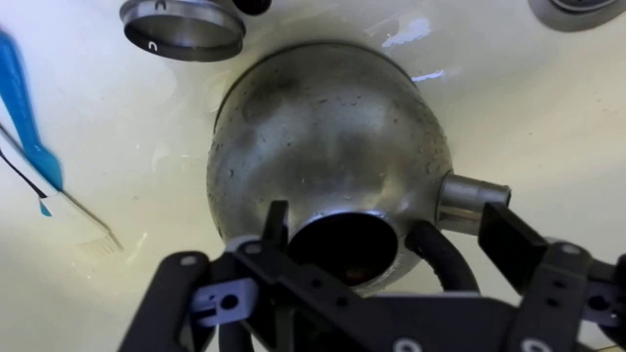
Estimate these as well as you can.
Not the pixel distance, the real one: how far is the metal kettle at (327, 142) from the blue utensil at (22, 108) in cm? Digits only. 24.9
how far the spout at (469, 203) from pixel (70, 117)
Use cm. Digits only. 30.6
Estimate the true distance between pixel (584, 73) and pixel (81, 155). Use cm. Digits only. 43.9
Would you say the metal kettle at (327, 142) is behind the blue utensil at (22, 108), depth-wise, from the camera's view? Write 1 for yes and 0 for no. 0
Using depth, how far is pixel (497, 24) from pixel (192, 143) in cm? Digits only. 26.6
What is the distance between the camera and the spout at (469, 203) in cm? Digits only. 21.7
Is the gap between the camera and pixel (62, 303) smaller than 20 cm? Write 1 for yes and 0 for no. 0
